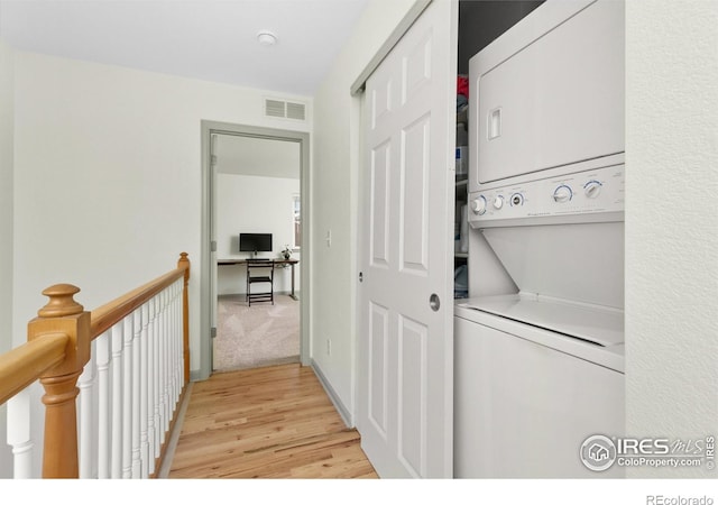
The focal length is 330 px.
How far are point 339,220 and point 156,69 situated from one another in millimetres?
1971

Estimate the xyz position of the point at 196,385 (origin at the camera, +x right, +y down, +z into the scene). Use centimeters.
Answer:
(-133, 109, 269)

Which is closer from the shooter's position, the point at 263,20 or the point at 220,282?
the point at 263,20

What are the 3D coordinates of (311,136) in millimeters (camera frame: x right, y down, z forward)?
(-455, -1109, 3121)

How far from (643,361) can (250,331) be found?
4254mm

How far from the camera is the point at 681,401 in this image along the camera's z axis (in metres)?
0.46

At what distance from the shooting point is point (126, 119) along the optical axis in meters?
2.63

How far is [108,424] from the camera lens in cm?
100

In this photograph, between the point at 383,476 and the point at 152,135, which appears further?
the point at 152,135

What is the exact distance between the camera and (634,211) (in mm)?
530

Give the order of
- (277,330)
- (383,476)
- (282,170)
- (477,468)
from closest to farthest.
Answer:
(477,468) < (383,476) < (277,330) < (282,170)

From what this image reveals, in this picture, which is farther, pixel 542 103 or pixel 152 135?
pixel 152 135

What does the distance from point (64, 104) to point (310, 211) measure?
6.64 feet

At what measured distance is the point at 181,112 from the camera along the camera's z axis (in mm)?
2771

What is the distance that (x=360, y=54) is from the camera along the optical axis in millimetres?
1959

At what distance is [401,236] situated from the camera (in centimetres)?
145

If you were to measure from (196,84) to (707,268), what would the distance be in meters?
3.35

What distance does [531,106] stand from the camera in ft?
3.38

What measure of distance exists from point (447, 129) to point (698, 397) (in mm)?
936

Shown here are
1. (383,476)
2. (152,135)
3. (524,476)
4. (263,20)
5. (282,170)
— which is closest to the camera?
(524,476)

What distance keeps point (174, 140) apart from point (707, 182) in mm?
3191

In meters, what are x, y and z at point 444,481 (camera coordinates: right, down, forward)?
(0.13, 0.36, 0.51)

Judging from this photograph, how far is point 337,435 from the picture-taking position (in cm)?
198
